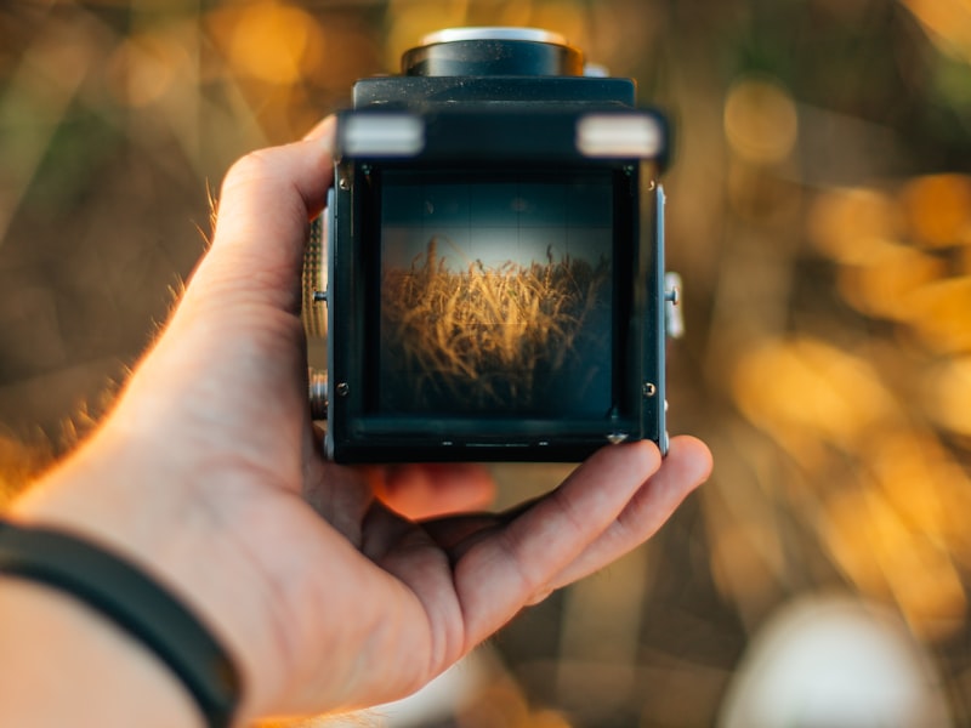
Input: What would you say the width of the vintage camera located at column 490, row 257 is?
Output: 8.8 centimeters
Input: Say the depth of the camera lens located at column 494, row 52.
Output: 35.2 centimeters
Input: Length of the camera lens located at column 494, row 52?
Output: 4.6 centimeters
